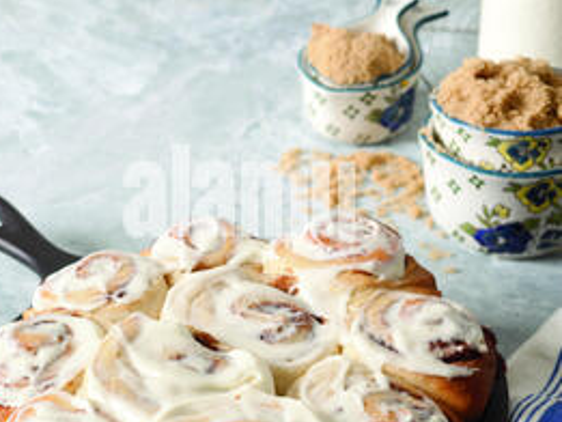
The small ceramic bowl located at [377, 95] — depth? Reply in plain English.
I'd say 1.36 m.
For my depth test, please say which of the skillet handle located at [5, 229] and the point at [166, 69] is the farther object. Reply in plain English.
The point at [166, 69] is deeper.
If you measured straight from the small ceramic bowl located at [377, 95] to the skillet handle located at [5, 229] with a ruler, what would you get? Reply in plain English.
0.30 m or so.
